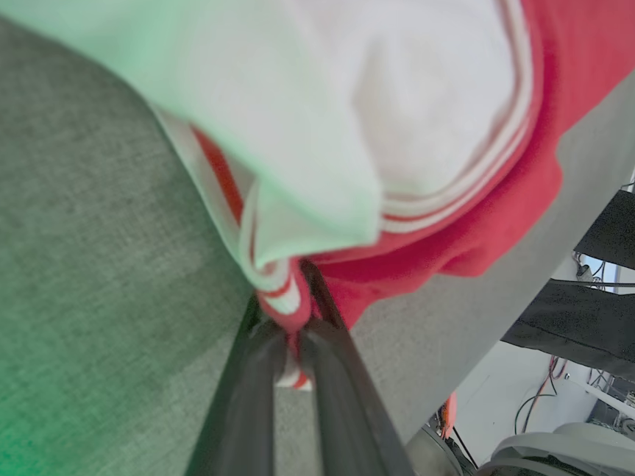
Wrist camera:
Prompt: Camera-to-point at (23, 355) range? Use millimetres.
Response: 69 millimetres

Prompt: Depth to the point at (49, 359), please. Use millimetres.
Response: 72 millimetres

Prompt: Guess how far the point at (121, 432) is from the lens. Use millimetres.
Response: 87 millimetres

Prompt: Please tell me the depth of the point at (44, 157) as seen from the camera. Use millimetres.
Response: 58 millimetres

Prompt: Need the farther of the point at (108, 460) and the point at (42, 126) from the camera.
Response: the point at (108, 460)

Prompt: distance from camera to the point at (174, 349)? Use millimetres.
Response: 87 millimetres

